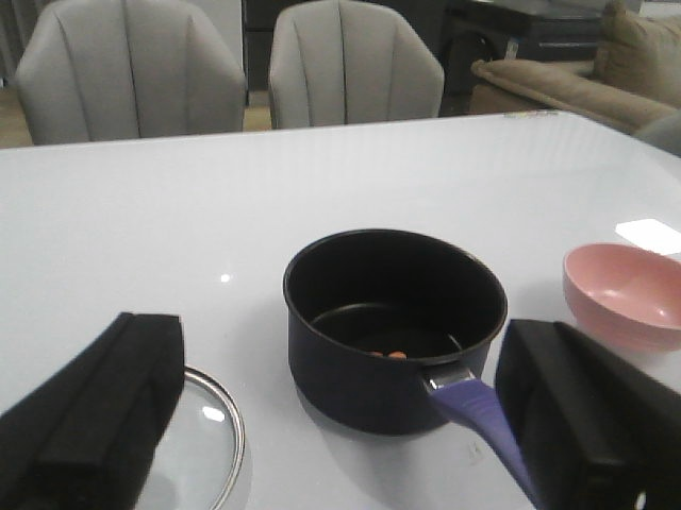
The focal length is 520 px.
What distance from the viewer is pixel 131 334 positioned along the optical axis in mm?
95

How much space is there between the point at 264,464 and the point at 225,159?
53.6 centimetres

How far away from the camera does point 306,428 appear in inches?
15.02

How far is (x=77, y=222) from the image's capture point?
0.616m

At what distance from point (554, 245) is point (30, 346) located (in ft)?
1.842

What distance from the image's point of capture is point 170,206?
2.176 ft

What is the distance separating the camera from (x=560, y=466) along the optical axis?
7.9 centimetres

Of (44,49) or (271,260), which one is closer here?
(271,260)

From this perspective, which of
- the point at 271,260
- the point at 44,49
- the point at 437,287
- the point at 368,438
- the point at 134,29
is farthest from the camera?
the point at 134,29

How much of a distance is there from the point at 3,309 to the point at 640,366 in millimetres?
572

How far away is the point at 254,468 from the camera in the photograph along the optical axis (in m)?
0.354

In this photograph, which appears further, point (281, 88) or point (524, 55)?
point (524, 55)

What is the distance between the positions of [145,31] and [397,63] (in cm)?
63.9

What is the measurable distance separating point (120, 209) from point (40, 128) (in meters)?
0.641

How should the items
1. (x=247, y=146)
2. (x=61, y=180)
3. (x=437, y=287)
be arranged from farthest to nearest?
1. (x=247, y=146)
2. (x=61, y=180)
3. (x=437, y=287)

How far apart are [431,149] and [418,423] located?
1.993 feet

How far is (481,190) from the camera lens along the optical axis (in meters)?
0.762

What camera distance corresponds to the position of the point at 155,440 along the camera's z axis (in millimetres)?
88

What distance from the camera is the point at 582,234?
66.7 centimetres

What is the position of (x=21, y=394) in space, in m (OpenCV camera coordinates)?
(-0.240, 0.123, 0.396)

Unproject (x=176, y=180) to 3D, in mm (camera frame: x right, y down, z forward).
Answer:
(-230, -72, 730)

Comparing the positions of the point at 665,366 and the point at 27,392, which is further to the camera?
the point at 665,366

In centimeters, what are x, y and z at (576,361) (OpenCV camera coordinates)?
(4.0, 2.2, 9.0)
